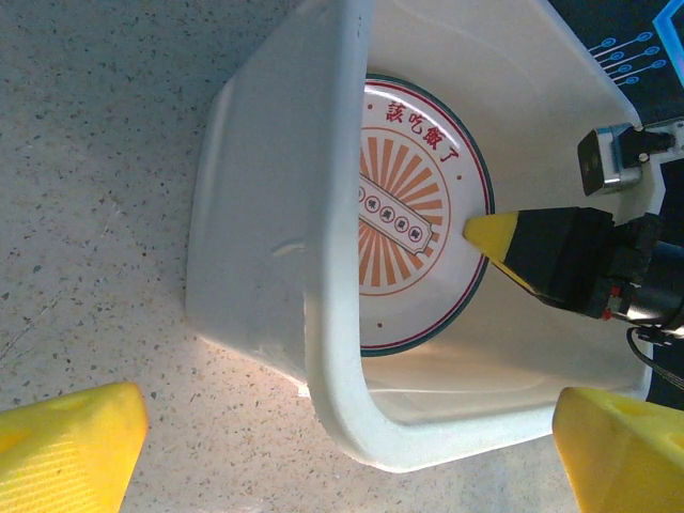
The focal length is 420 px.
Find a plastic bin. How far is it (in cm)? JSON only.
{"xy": [476, 64], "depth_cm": 27.6}
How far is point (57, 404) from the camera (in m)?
0.079
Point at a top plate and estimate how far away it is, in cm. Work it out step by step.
Pixel: (423, 184)
Edges: (425, 92), (425, 340)
Span in the image = 340 - 92 = 248 px
Physical span ≈ 17.0 cm
Depth = focal length × physical span / span in the image = 420 × 17.0 / 248 = 28.8 cm
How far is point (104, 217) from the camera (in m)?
0.238
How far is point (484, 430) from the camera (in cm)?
16.4
